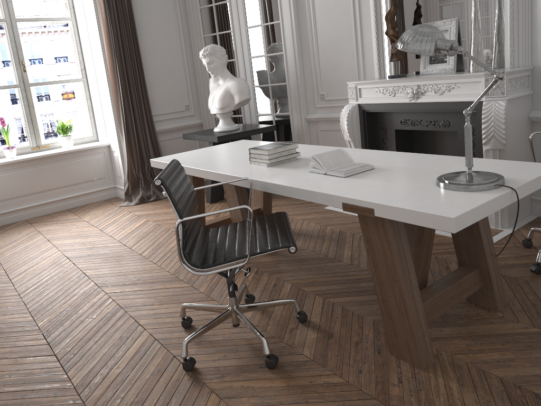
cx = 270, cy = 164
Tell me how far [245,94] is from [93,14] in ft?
6.68

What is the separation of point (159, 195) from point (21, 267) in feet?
6.39

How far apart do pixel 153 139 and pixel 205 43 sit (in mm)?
1342

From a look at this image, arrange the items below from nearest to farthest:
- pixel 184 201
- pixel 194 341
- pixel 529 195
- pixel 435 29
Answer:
pixel 435 29 → pixel 184 201 → pixel 194 341 → pixel 529 195

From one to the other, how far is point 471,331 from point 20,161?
4807 mm

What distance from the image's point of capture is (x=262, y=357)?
221 centimetres

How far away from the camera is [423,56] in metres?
4.02

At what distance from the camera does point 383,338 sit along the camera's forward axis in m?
2.25

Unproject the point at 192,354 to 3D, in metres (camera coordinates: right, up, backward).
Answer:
(-0.39, -0.93, -2.30)

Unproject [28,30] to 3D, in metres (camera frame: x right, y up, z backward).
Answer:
(-4.12, 2.28, -7.95)

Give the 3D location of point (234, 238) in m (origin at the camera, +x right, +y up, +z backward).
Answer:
(-0.18, -0.36, -2.33)

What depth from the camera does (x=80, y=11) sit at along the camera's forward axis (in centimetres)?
555

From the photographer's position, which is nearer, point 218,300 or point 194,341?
point 194,341

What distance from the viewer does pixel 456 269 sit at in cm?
240

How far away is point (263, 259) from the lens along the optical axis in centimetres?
337

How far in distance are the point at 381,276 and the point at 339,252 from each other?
4.22 ft

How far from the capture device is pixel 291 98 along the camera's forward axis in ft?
17.0

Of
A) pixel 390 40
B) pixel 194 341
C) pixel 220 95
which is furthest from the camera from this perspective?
pixel 220 95

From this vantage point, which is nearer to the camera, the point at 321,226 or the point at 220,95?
the point at 321,226

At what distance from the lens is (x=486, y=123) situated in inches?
128

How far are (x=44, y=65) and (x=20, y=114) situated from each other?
949mm

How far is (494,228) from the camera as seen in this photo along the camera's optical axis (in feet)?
11.3
